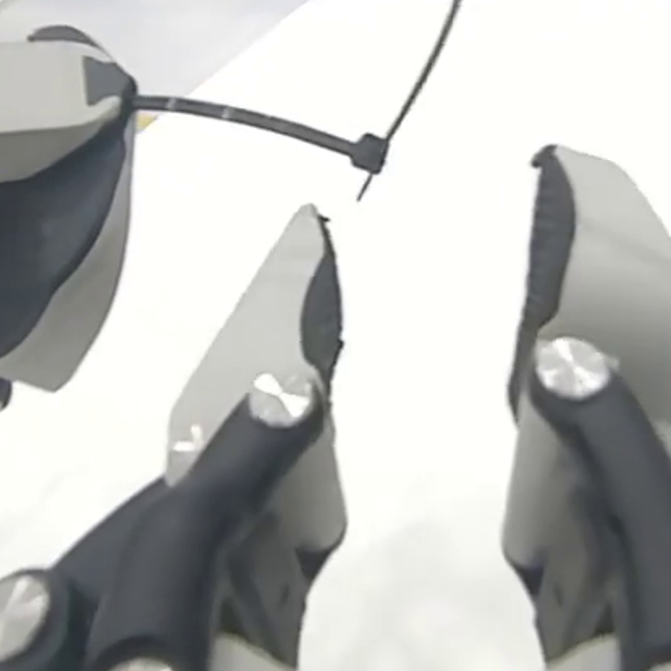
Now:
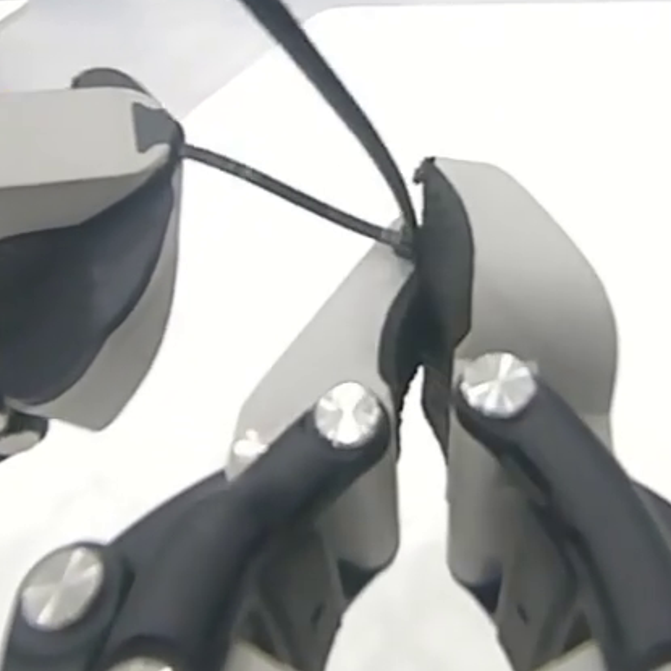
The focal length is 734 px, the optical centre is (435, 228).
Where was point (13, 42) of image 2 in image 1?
[8, 28]
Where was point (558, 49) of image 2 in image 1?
[554, 33]
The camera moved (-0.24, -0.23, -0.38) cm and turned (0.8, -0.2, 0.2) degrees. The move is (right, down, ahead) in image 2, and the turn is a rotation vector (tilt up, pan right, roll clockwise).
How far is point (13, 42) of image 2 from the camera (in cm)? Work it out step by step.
In image 1: (8, 28)
Lens distortion: too large to triangulate
Depth ≈ 331.5 cm
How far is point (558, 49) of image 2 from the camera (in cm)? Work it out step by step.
In image 1: (554, 33)
Lens distortion: small
Corrected for the turn = (554, 33) rotated by (-0.8, 0.2, -0.2) degrees = (556, 43)
Parallax in y = 43 - 49 = -6 px, too small to triangulate
Depth ≈ 46.9 cm
